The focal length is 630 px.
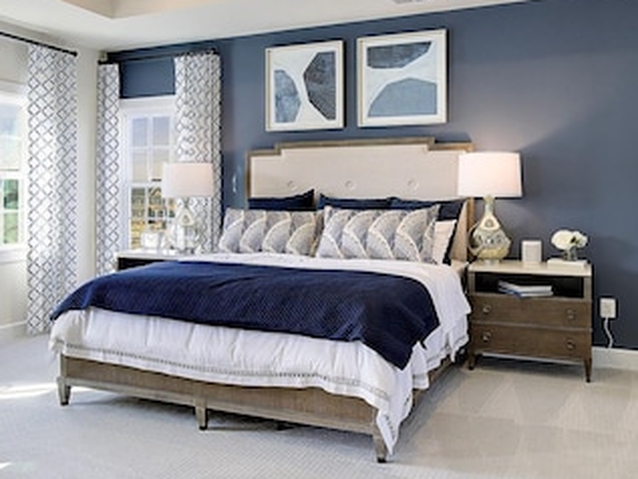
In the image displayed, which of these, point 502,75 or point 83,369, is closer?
point 83,369

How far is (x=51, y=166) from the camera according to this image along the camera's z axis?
547cm

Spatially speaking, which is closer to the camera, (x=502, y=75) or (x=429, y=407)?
(x=429, y=407)

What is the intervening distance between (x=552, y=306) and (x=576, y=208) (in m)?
0.86

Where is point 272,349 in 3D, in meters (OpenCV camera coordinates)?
(-0.23, 0.53, 3.20)

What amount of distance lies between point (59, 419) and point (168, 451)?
0.80 meters

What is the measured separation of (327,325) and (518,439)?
113cm

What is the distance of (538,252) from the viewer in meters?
4.51

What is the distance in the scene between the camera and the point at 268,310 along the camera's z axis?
318 centimetres

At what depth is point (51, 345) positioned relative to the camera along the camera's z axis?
371 centimetres

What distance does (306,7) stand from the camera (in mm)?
4664

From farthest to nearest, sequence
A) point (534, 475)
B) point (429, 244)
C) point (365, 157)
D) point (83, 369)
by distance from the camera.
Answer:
point (365, 157), point (429, 244), point (83, 369), point (534, 475)

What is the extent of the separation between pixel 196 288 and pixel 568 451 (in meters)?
1.99

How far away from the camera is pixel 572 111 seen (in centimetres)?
451

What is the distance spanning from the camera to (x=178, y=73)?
5.69 meters

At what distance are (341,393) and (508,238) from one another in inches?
86.8

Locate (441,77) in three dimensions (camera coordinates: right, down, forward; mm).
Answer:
(961, -1278, 4845)

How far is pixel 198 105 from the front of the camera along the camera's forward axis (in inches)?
223

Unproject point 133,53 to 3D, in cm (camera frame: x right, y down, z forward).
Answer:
(-184, -185, 605)

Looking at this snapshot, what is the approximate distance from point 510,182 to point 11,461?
11.1ft

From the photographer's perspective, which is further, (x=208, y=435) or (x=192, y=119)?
(x=192, y=119)

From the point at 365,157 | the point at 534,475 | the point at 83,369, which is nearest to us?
the point at 534,475

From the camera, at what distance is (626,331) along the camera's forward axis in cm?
450
